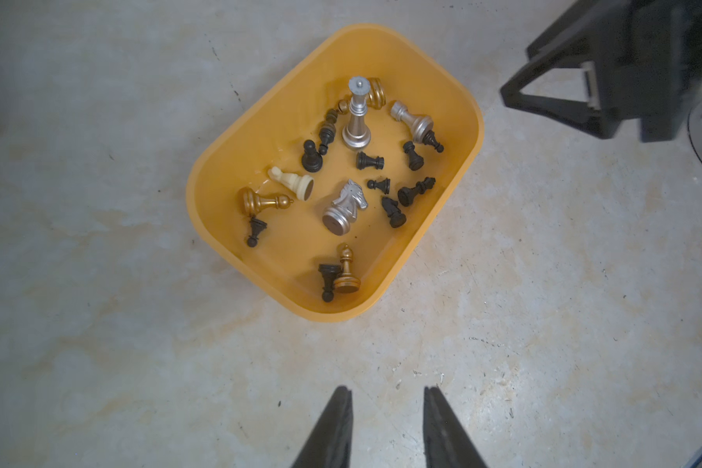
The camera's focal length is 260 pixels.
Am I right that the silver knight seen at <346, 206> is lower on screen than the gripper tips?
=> no
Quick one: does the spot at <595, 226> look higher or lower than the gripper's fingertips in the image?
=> higher
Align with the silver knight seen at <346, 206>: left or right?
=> left
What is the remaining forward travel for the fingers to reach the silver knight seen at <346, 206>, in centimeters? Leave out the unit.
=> 17.4
